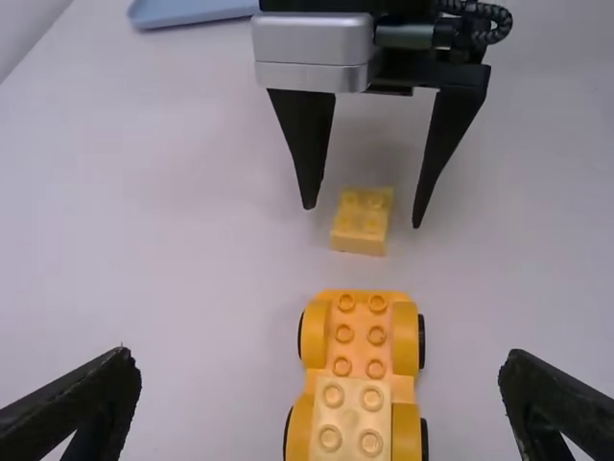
* **pixel 132,367 distance to camera:** 9.3 centimeters.
* **real distance pixel 247,119 to pixel 132,367:** 25.9 centimeters.
* **measured depth of pixel 45,81:** 42.0 centimeters.
* **camera depth of pixel 247,119:** 31.7 centimeters.
* **shallower of pixel 300,111 and pixel 468,45:** Pixel 468,45.
